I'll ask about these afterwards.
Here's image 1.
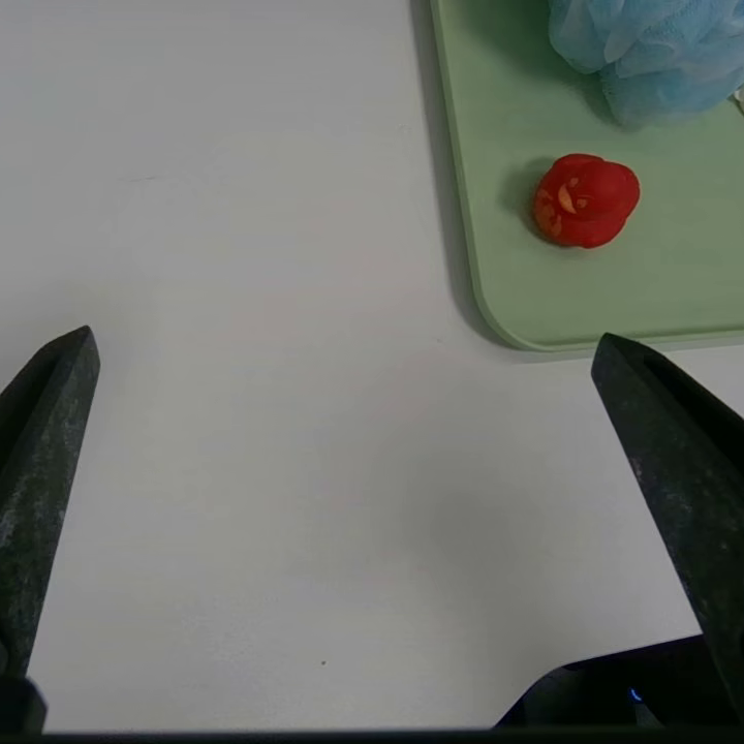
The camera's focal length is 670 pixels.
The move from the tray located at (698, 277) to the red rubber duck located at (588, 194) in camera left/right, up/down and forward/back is 3 inches left, 1 inch up and 1 inch back.
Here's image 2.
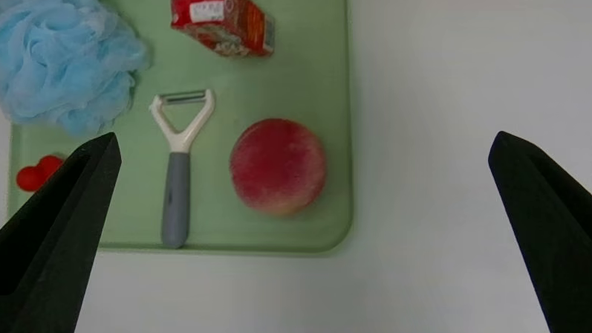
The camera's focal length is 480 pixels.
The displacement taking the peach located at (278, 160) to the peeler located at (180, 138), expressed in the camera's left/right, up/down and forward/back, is 3 inches left, 1 inch up and 4 inches forward.
